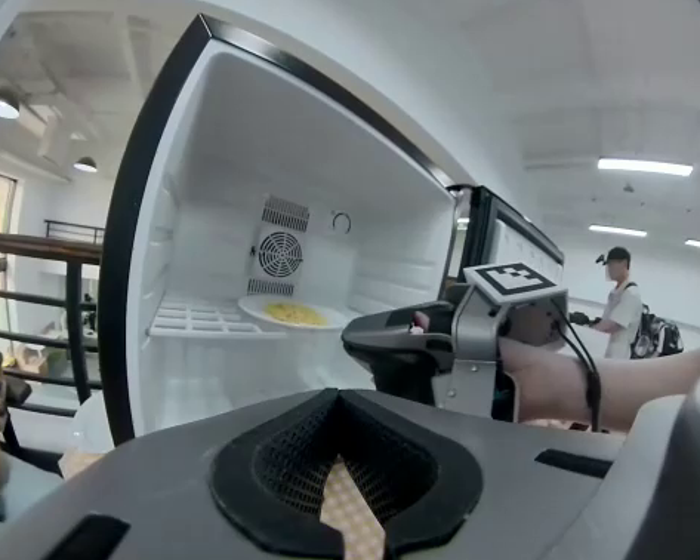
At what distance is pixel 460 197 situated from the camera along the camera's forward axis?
34.5 centimetres

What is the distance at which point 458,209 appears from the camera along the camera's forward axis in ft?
1.139

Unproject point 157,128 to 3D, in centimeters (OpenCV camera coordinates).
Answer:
(-12.4, -10.1, 9.9)

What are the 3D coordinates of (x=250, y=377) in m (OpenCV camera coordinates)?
(-0.188, 0.188, 0.384)

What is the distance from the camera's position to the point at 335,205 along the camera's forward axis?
1.429ft

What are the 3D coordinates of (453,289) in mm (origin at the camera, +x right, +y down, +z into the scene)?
(84, 8, 175)

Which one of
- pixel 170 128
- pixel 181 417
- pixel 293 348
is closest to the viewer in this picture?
pixel 170 128

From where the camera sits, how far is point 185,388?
0.291 meters

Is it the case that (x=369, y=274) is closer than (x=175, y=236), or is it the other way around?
(x=175, y=236)

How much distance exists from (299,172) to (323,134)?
0.124 meters

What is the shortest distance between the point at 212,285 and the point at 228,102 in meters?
0.261

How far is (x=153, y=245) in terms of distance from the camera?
5.14 inches

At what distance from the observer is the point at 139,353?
0.390 ft

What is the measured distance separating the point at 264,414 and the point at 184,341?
1.081 feet

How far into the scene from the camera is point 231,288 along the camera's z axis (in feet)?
1.118

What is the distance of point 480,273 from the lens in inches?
6.82

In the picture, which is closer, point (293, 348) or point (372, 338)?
point (372, 338)

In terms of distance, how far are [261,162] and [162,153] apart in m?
0.222

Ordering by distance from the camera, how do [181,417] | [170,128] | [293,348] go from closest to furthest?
[170,128] < [181,417] < [293,348]

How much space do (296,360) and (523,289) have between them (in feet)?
1.377

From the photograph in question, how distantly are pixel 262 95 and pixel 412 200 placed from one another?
10.98 inches

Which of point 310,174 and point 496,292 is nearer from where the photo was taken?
point 496,292

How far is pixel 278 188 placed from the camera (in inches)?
14.23
